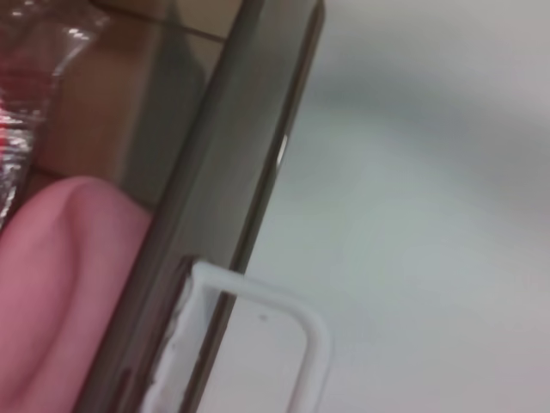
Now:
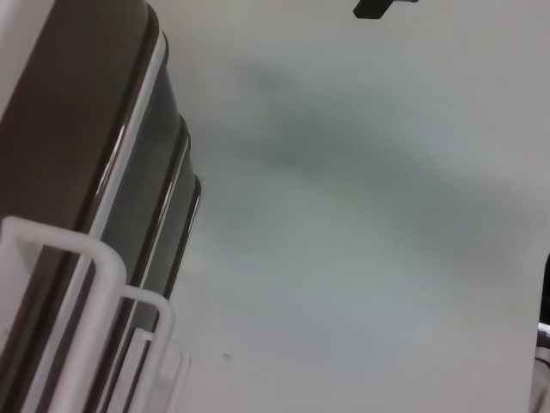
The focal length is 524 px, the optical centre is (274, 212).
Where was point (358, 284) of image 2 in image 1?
[403, 245]
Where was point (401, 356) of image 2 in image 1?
[450, 321]
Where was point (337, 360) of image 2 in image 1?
[380, 324]
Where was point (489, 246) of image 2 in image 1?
[548, 202]
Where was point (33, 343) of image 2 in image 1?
moved
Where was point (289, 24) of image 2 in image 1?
out of view
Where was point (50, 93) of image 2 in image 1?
moved
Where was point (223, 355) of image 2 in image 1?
[261, 319]
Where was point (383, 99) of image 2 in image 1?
[431, 42]
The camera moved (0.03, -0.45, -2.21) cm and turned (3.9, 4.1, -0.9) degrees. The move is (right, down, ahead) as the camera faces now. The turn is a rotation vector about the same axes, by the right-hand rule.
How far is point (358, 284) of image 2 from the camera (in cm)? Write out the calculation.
Same point in image 1: (403, 245)
Lens distortion: small
Corrected for the turn = (403, 245) rotated by (-3.9, -4.1, 0.9) degrees = (364, 282)
Parallax in x = 364 - 358 = 6 px, too small to triangulate
Depth ≈ 39.4 cm
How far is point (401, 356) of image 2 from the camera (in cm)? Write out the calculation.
Same point in image 1: (450, 321)
Lens distortion: small
Corrected for the turn = (450, 321) rotated by (-3.9, -4.1, 0.9) degrees = (410, 359)
Parallax in x = 410 - 401 = 9 px, too small to triangulate
Depth ≈ 38.9 cm
